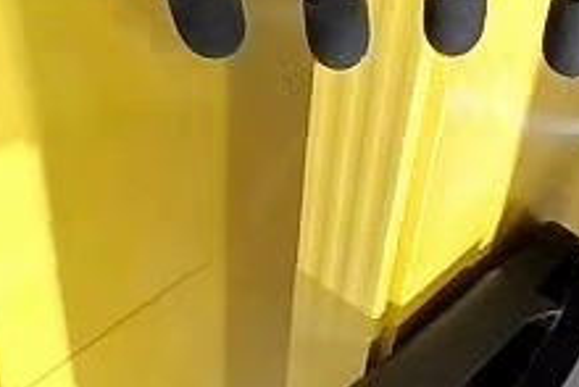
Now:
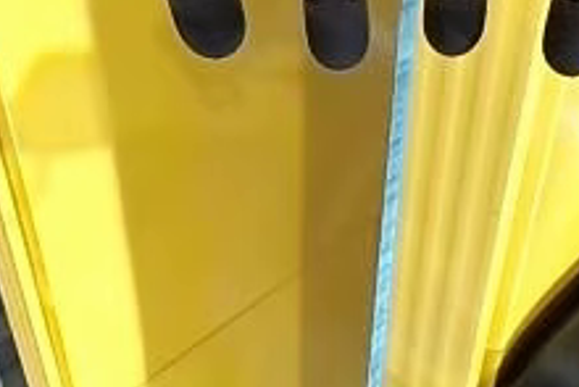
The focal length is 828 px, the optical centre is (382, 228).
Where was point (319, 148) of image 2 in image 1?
[243, 133]
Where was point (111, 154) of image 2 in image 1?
[35, 132]
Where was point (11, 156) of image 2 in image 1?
out of view
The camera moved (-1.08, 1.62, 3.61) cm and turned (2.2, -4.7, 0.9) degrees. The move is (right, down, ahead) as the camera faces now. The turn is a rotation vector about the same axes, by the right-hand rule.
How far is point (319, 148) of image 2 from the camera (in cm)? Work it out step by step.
Same point in image 1: (243, 133)
Lens distortion: small
With the camera's turn undone = (243, 133) rotated by (-2.2, 4.7, -0.9) degrees = (311, 168)
Disparity in y = 168 - 148 = 20 px
Pixels from centre = 168 - 228 = -60 px
Depth = (focal length × move down - pixels from centre × move ahead) / disparity = (828 × 1.62 - (-60) × 3.61) / 20 = (1341.36 - (-216.6)) / 20 = 1557.96 / 20 = 77.9 cm
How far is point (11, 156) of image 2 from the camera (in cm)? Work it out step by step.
Same point in image 1: out of view, so can't triangulate
Estimated depth ≈ 52.4 cm
